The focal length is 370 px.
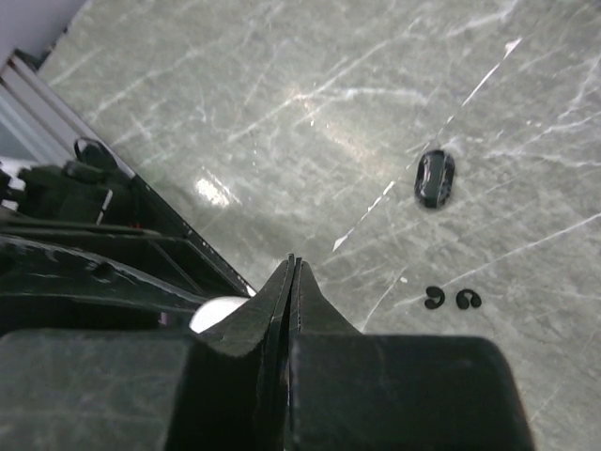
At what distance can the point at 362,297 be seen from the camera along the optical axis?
17.40 inches

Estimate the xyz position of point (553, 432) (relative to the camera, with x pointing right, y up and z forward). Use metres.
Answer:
(0.268, -0.228, 0.398)

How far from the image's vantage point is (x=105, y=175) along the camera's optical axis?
416 millimetres

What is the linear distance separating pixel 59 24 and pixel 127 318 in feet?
1.915

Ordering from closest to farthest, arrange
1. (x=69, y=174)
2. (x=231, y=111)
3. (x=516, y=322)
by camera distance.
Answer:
(x=69, y=174), (x=516, y=322), (x=231, y=111)

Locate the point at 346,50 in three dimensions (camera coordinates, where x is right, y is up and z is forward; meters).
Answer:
(0.049, 0.215, 0.457)

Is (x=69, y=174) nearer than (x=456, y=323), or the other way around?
(x=69, y=174)

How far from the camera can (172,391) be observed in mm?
31

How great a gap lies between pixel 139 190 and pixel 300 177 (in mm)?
225

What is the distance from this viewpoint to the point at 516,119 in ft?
1.366

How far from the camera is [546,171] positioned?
0.409m

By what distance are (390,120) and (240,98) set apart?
0.637 ft

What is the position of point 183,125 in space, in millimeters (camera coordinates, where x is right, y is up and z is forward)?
(-167, 132, 495)

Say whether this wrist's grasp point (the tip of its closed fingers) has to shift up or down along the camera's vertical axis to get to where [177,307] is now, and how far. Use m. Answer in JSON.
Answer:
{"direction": "down", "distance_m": 0.018}

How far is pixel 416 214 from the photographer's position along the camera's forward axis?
1.423ft

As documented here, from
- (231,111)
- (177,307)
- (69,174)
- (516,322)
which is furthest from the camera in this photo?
(231,111)

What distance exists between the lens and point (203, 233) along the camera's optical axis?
485mm

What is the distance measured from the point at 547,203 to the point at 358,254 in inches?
8.56

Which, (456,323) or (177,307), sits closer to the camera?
(177,307)

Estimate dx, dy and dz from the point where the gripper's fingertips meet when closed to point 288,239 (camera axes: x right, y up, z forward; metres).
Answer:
(-0.018, -0.001, 0.313)

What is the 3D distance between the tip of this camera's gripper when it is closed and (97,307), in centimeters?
10.4

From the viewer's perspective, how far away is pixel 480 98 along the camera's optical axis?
0.425 metres

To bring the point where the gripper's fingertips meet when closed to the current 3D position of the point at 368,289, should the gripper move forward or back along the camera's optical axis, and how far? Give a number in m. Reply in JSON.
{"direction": "forward", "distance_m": 0.292}

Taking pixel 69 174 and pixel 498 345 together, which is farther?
pixel 498 345

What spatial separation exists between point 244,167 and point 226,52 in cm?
15.8

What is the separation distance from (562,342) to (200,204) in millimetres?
457

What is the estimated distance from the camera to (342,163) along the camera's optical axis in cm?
45.3
